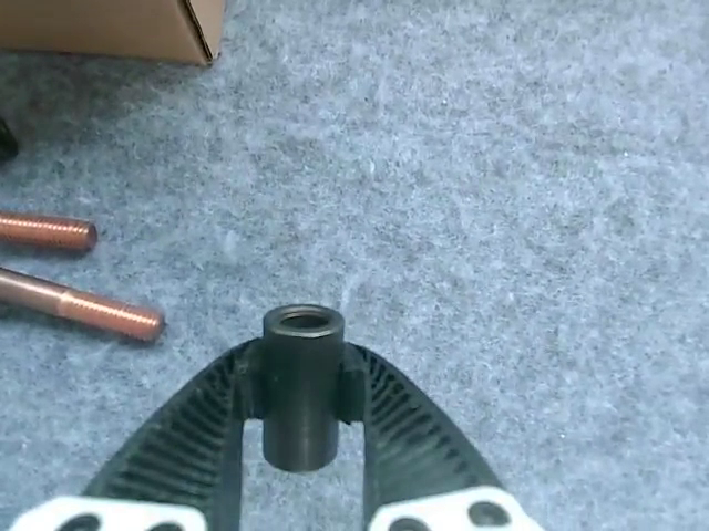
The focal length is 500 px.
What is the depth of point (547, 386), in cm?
16.0
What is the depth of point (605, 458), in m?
0.157
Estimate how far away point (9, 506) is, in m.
0.156
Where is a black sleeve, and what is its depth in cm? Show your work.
Position in the image: (301, 425)
Endpoints: (295, 472), (304, 305)
Span in the image = √((304 - 295)² + (472 - 305)²) = 167 px
Real span ≈ 4.0 cm
Depth = focal length · real span / span in the image = 500 · 4.0 / 167 = 12.0 cm
